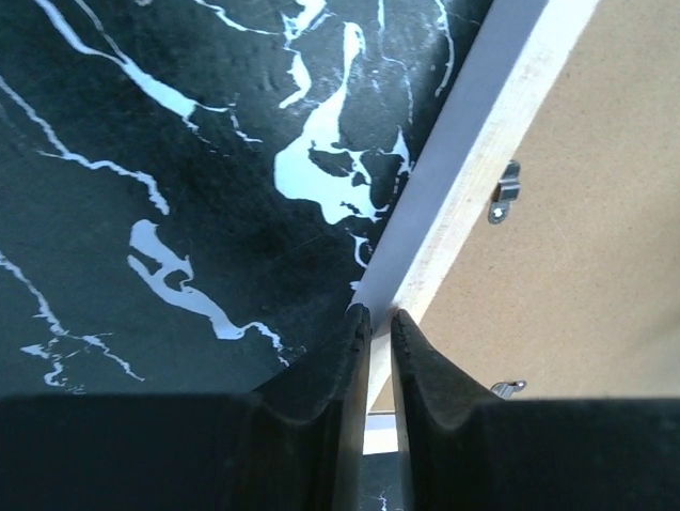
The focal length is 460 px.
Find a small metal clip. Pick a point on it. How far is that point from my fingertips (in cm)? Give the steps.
Where the fingertips would meet: at (378, 314), depth: about 14.9 cm
Small metal clip: at (508, 184), depth: about 14.7 cm
Ahead = object depth - fingertip depth = 14.7 - 14.9 = -0.2 cm
Right of the fingertips: about 4.2 cm
Down from the fingertips: about -4.1 cm
Straight-line distance = sqrt(ahead^2 + right^2 + down^2) = sqrt((-0.2)^2 + 4.2^2 + (-4.1)^2) = 5.9 cm
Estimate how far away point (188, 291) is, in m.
0.137
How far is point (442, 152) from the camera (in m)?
0.134
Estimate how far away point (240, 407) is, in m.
0.034
